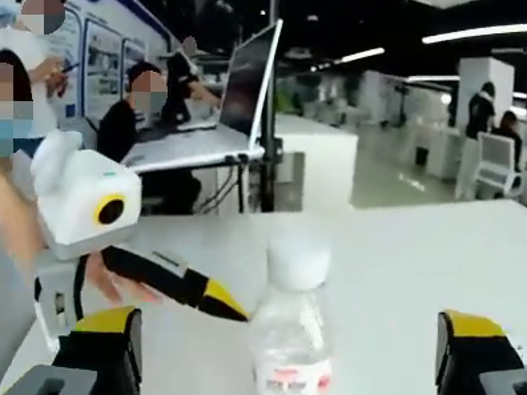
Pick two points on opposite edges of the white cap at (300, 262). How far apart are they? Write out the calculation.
Real span ≈ 3.1 cm
Endpoints: (268, 262), (330, 262)
Apparent span = 330 − 268 = 62 px
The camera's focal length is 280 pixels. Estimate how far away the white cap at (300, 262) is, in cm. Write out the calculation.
Depth = focal length × real span ÷ apparent span = 280 × 3.1 ÷ 62 = 14.0 cm
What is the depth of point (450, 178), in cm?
379.4
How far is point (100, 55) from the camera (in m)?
2.362
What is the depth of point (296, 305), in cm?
13.9
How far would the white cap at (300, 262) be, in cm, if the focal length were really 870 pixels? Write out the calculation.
Depth = focal length × real span ÷ apparent span = 870 × 3.1 ÷ 62 = 43.5 cm
